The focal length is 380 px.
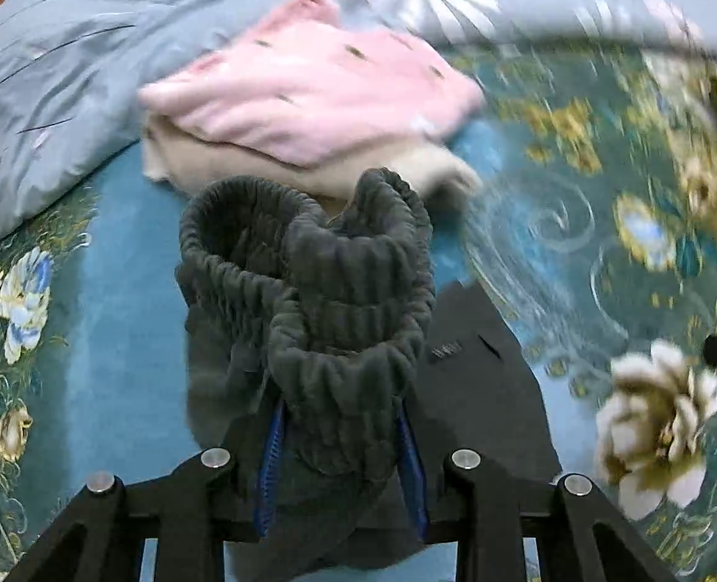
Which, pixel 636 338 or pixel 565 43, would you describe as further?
pixel 565 43

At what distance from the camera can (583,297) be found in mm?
319

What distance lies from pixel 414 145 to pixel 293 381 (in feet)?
0.910

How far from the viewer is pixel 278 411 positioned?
9.4 cm

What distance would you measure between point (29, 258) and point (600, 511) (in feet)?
2.494

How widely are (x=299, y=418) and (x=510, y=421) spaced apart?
23.6cm

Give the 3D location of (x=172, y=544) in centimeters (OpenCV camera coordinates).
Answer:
(-3.1, 4.4, 4.9)

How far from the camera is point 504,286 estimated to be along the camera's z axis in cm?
34.2

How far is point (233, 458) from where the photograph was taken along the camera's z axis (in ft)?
0.245

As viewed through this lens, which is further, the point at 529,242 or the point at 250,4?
the point at 250,4

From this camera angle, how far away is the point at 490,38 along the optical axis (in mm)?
446

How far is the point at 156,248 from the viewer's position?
432 mm

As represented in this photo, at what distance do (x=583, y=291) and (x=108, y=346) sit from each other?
53.0 centimetres

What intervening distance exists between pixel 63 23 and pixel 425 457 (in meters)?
0.922

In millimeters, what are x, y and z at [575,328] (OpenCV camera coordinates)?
(201, 35, 310)

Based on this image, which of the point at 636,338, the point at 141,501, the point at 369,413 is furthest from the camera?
the point at 636,338

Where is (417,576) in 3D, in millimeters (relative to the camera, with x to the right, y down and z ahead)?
(52, 235, 246)

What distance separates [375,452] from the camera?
10.2 cm

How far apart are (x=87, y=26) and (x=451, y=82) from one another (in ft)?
2.348

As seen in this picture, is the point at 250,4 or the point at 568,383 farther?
the point at 250,4

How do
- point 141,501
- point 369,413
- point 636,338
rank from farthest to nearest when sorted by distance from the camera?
1. point 636,338
2. point 369,413
3. point 141,501

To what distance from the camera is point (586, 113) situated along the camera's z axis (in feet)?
1.250

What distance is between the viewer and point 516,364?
0.296 metres
